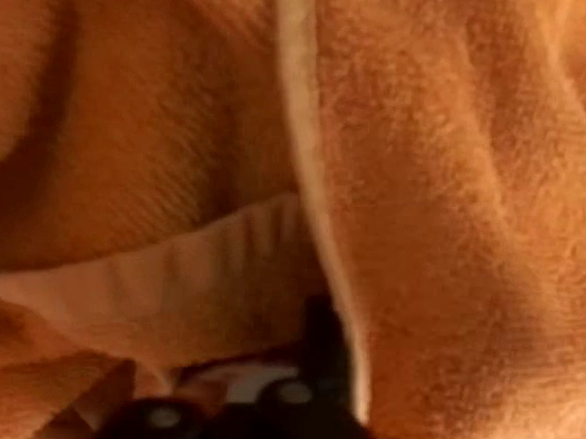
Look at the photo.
What is the direct line distance between the towel seen at <513, 129> and the point at <171, 401> (inches)? No need to be exact.
around 4 inches
What is the direct line distance between the point at <507, 377> and the point at <136, 322> (inches)? No need to be exact.
around 3 inches
What is the direct line distance between the point at <110, 380> and the point at <286, 296> (inches)? No need to be exact.
around 2 inches
What is the direct line distance between the point at <357, 208> and the point at <266, 117> (inches)? No need to be exact.
around 1 inch
Which is the more distant of the point at <136, 322> and the point at <110, 380>?
the point at <110, 380>
What is the depth value of the towel seen at <513, 129> (inches)? No need to be exact.
around 6 inches
Who's farther from the camera here, the point at <171, 401> or the point at <266, 117>?
the point at <266, 117>
Is the point at <507, 377> less than 3 inches from the camera?
no
